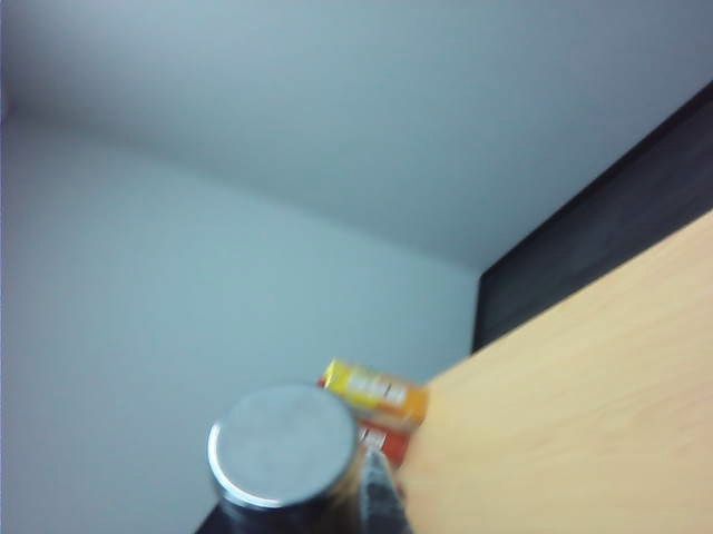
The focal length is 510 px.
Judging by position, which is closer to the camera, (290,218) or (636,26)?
(636,26)

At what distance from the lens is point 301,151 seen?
2.110 m

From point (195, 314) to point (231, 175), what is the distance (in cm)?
66.7

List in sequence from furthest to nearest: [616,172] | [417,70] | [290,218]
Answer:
1. [290,218]
2. [616,172]
3. [417,70]

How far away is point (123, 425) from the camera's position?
1817 mm

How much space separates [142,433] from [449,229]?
1514mm

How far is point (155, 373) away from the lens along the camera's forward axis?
1.929 m

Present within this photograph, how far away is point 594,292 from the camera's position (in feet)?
2.171

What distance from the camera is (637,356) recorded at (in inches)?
21.74

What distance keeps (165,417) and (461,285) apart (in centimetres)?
148.5

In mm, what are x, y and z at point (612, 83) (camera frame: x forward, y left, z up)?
(1556, -762, 555)

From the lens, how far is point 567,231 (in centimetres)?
207.1

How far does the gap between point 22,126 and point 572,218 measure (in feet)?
7.801

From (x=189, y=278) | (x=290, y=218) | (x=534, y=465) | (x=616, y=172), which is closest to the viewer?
(x=534, y=465)

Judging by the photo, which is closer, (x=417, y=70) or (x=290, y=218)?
(x=417, y=70)

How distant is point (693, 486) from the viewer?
43.8 centimetres

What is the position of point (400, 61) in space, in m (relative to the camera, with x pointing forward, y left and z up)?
(1.647, -0.122, 0.661)

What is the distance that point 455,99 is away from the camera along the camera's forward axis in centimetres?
172.8

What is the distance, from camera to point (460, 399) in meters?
0.945

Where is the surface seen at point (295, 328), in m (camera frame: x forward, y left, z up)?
(2.184, 0.290, -0.274)

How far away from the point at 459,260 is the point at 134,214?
1521mm

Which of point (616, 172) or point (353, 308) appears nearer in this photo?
point (616, 172)

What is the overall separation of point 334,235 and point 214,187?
60.5cm
